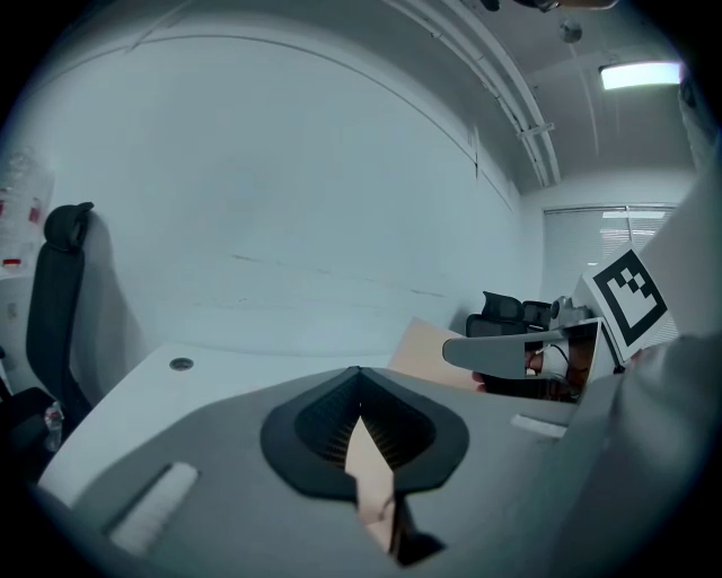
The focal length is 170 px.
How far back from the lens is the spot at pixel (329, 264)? 0.588 meters.
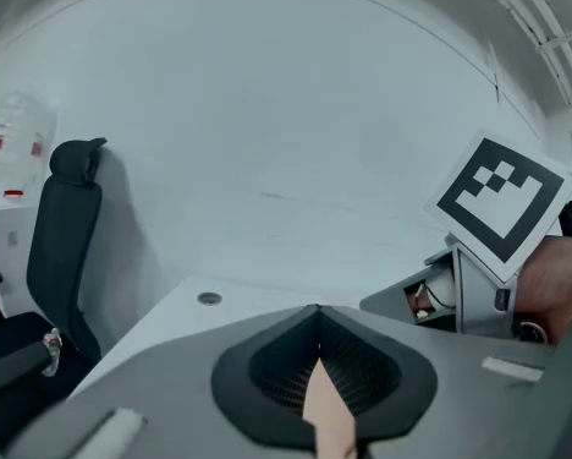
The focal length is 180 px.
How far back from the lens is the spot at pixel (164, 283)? 0.599 meters.
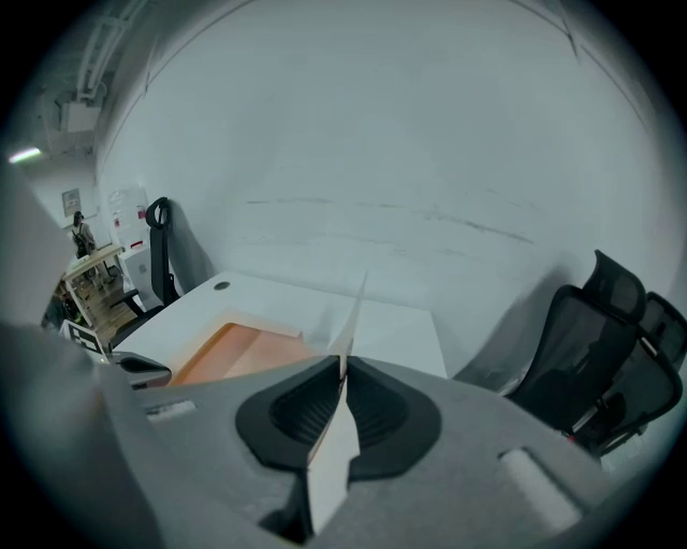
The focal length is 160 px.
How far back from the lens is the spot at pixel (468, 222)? 0.379 meters.
